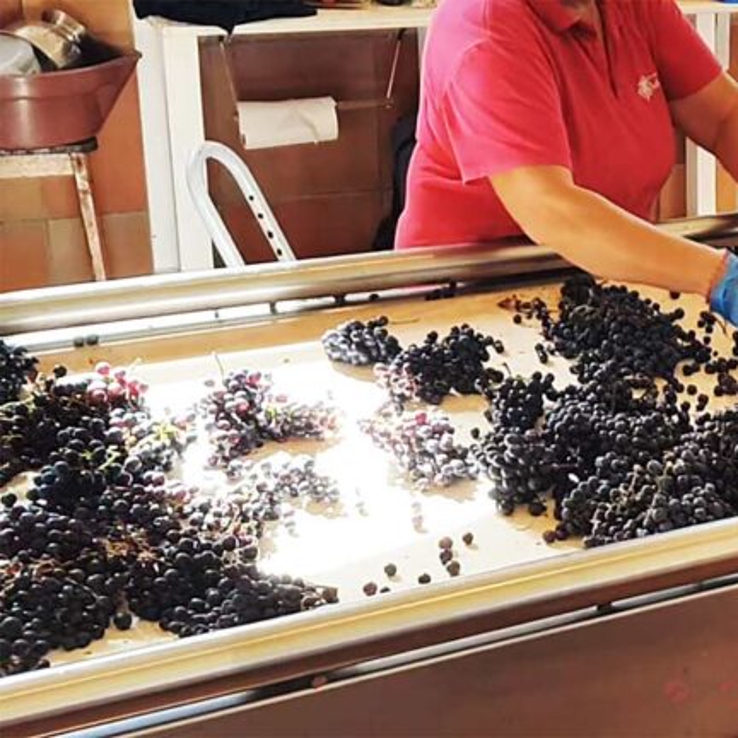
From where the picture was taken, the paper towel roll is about 14.5 feet away.
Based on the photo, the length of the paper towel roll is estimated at 0.7 feet.
